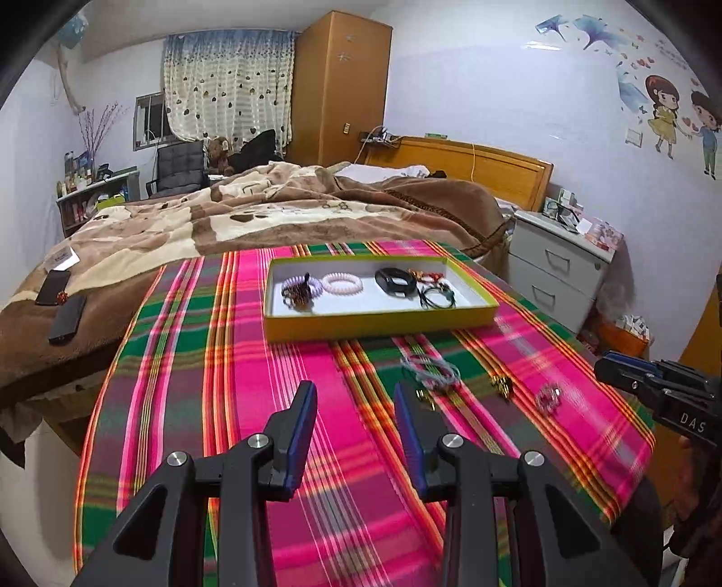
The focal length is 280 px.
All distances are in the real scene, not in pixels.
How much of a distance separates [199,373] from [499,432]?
0.275 meters

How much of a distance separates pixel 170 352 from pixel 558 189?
1552 mm

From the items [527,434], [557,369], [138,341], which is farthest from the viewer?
[557,369]

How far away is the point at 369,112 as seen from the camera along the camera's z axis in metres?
1.794

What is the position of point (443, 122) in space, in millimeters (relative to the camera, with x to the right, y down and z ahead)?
(564, -1271, 1430)

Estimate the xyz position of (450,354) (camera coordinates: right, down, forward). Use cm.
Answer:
(9.9, 4.1, 28.5)

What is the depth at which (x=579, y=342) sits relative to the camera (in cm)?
32.2

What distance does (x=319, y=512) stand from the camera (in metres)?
0.143

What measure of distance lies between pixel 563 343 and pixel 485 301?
0.140 meters

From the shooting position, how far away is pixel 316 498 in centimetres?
15.2

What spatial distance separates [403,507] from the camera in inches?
5.88

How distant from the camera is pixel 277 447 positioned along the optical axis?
7.5 cm

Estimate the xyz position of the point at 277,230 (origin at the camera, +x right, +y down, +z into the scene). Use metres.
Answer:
(-0.226, -0.239, 0.731)

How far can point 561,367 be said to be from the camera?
27.5cm

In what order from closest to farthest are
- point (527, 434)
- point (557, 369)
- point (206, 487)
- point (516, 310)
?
point (206, 487) < point (527, 434) < point (557, 369) < point (516, 310)

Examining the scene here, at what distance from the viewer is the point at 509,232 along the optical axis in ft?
3.029

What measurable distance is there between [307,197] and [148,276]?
0.822 meters

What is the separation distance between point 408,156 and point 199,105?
6.313 feet

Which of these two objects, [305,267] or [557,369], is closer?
[557,369]

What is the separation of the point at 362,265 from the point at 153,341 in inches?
12.03

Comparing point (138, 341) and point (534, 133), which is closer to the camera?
point (138, 341)

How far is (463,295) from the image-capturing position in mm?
394
